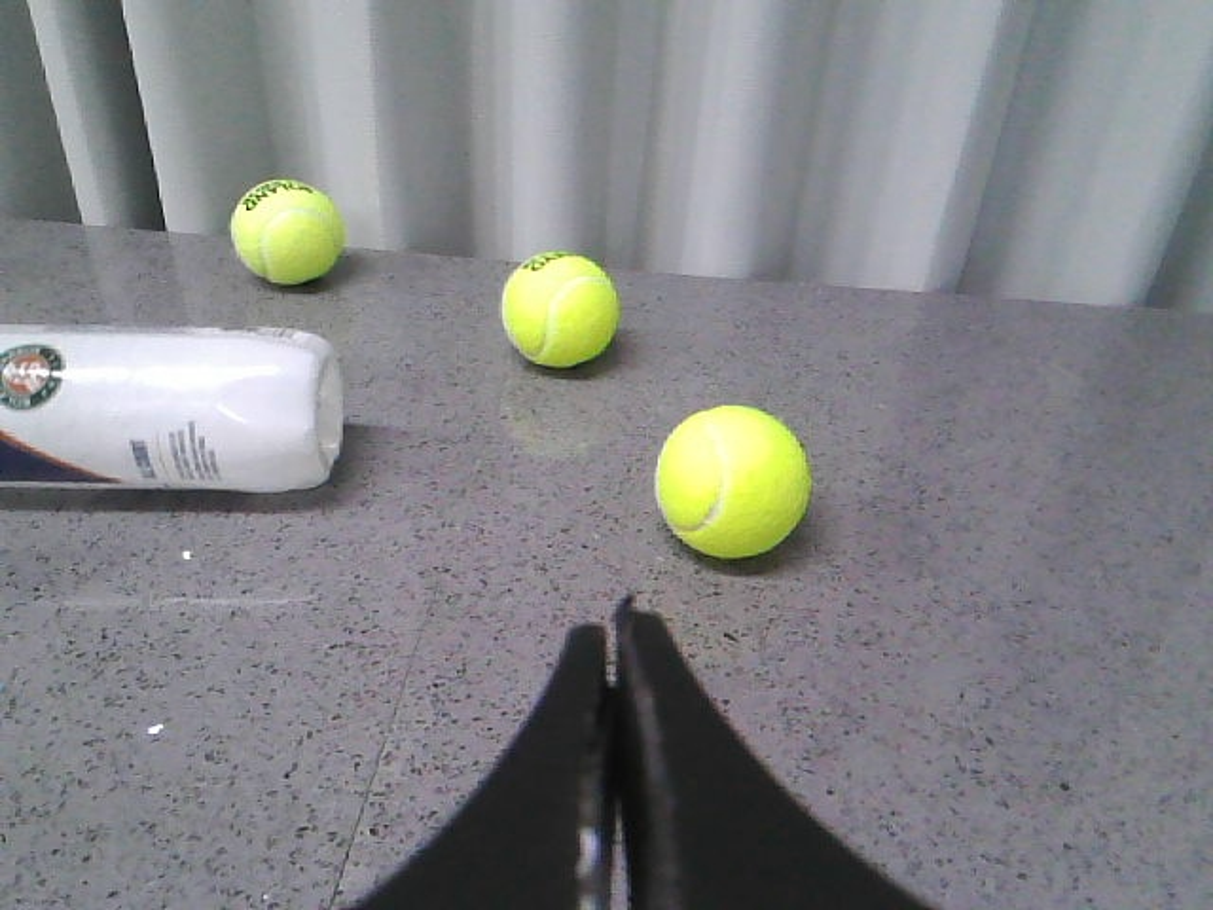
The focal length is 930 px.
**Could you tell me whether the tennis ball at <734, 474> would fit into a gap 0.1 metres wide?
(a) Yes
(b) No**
a

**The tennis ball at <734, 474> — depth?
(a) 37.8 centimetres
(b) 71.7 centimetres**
a

